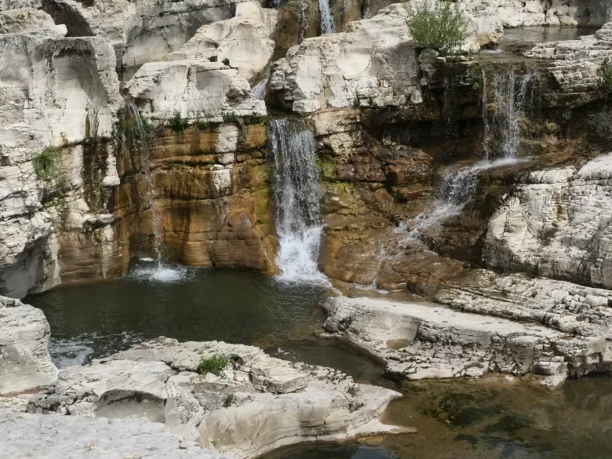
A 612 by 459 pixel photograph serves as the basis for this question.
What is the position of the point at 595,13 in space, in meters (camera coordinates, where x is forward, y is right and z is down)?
(23.15, 7.65, -5.72)

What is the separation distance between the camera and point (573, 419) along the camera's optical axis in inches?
468

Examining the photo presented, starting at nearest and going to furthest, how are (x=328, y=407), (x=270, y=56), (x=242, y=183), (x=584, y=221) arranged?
(x=328, y=407)
(x=584, y=221)
(x=242, y=183)
(x=270, y=56)

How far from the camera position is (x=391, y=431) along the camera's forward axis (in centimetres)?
1133

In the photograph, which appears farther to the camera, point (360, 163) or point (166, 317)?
point (360, 163)

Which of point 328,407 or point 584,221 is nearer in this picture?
point 328,407

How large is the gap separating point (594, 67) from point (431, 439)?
364 inches

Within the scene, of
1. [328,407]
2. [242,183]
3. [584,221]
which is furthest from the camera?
[242,183]

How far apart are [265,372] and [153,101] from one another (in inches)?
288

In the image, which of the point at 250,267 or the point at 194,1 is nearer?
the point at 250,267

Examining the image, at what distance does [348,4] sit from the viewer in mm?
22023

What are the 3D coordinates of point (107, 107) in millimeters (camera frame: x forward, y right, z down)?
(16061, -3742, -2313)

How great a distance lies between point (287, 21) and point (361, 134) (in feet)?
15.6

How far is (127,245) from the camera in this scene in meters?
16.6

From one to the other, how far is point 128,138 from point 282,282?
412 cm

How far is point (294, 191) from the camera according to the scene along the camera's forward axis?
1771cm

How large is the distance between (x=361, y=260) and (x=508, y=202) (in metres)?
2.90

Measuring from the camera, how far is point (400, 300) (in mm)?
14881

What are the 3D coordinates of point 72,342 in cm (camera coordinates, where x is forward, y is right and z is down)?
(1359, -372, 180)

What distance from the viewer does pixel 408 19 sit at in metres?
18.9

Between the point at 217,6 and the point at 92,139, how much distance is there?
674 centimetres

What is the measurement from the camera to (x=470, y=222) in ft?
53.4

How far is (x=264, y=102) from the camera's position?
18255mm
